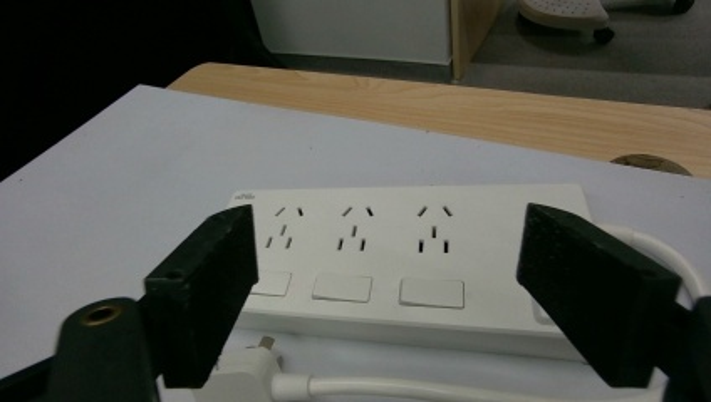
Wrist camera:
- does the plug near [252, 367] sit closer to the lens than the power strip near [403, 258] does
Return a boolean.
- true
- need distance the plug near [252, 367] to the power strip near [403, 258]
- 8.6 centimeters
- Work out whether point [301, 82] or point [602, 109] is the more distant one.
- point [301, 82]
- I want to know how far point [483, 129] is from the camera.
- 30.7 centimeters
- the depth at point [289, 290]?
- 18.9 centimeters
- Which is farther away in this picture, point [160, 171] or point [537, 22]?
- point [537, 22]
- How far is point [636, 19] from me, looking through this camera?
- 140.1 centimeters
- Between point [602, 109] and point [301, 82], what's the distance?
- 30.5 centimeters
